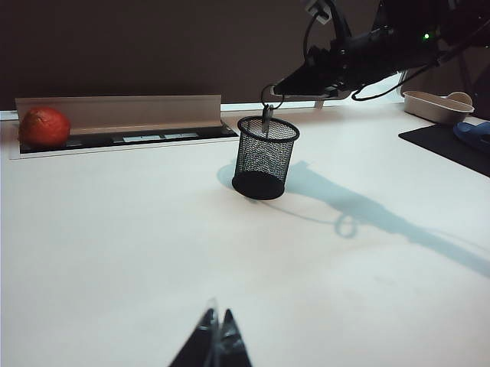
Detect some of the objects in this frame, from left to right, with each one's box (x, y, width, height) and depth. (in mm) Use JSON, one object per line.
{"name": "red round fruit", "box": [19, 106, 51, 42], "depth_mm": 540}
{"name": "black mat", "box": [399, 125, 91, 52], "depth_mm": 856}
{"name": "beige oval dish", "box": [403, 91, 72, 34], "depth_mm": 963}

